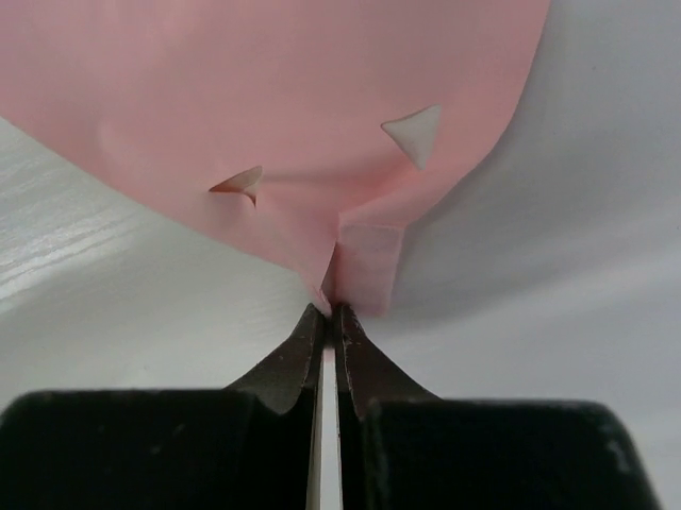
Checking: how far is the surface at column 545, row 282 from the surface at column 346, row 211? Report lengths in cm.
7.5 centimeters
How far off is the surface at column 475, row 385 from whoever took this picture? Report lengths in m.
0.170 meters
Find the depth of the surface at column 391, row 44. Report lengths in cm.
10.8 centimeters
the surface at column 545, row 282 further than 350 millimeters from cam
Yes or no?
No
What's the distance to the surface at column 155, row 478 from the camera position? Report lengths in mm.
30 millimeters
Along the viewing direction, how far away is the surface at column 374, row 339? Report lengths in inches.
6.2 inches
